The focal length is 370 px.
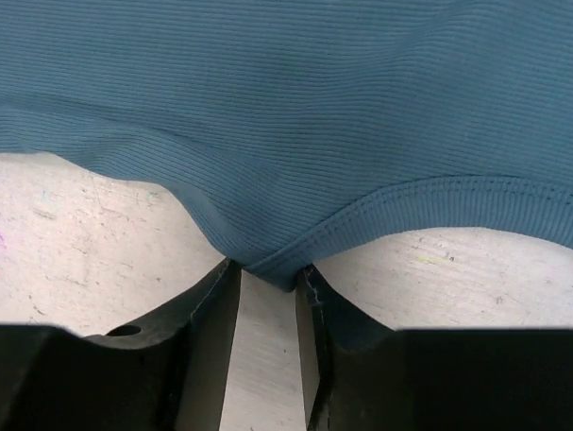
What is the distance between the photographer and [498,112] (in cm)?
11.9

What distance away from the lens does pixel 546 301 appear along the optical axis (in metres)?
0.135

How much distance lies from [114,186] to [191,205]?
0.126 ft

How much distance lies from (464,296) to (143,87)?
0.147m

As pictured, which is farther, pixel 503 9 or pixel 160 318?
pixel 503 9

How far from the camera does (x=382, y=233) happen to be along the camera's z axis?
5.35 inches

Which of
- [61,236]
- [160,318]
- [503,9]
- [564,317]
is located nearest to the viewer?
[160,318]

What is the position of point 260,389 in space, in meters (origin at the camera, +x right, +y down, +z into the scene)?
(-0.012, 0.081, 0.170)

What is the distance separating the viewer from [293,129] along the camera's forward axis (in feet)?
0.442

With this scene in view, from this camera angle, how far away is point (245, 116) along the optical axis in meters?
0.137

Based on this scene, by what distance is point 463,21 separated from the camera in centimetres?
11.3

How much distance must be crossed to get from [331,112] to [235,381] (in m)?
0.127

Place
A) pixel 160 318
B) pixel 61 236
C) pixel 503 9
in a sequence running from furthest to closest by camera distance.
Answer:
pixel 61 236 > pixel 503 9 > pixel 160 318

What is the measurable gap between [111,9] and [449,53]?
121mm

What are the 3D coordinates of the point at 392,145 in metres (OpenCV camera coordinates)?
(0.036, -0.024, 0.127)

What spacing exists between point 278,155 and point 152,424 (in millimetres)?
98

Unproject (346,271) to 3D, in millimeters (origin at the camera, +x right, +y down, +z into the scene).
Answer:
(24, 22, 147)

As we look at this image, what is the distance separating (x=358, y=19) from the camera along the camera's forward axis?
4.79 inches

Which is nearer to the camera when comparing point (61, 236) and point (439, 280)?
point (439, 280)

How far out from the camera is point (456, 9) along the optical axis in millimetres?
114

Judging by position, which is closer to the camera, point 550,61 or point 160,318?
point 160,318

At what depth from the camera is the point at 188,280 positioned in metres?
0.162

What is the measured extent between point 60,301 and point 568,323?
22.1cm
